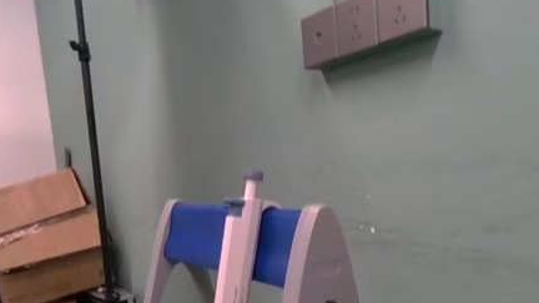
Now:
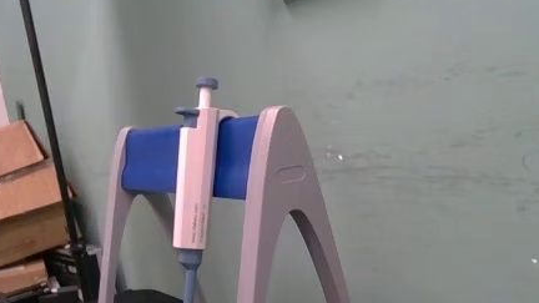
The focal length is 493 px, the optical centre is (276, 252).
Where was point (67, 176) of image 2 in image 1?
[108, 223]
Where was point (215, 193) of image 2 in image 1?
[254, 277]
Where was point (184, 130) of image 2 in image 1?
[229, 218]
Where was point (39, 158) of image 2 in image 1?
[81, 204]
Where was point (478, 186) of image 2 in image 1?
[508, 271]
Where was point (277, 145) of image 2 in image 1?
[316, 241]
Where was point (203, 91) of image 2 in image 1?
[250, 183]
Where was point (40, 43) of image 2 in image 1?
[93, 97]
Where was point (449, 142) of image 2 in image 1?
[480, 226]
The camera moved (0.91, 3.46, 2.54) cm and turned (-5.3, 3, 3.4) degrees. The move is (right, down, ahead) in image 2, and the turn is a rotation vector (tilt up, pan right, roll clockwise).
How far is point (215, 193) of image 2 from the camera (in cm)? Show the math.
In image 1: (254, 277)
Lens distortion: small
With the camera's turn undone = (254, 277) rotated by (5.3, -3, -3.4) degrees = (228, 233)
Shift in y = 233 - 193 = 40 px
Pixels from centre = 233 - 252 = -19 px
Depth = (focal length · move down - pixels from centre · move ahead) / shift = (493 · 3.46 - (-19) · 2.54) / 40 = (1705.78 - (-48.26)) / 40 = 1754.04 / 40 = 43.9 cm
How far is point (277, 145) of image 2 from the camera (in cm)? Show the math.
In image 1: (316, 241)
Lens distortion: small
With the camera's turn undone = (316, 241) rotated by (5.3, -3, -3.4) degrees = (288, 194)
Shift in y = 194 - 145 = 49 px
Pixels from centre = 194 - 252 = -58 px
Depth = (focal length · move down - pixels from centre · move ahead) / shift = (493 · 3.46 - (-58) · 2.54) / 49 = (1705.78 - (-147.32)) / 49 = 1853.1 / 49 = 37.8 cm
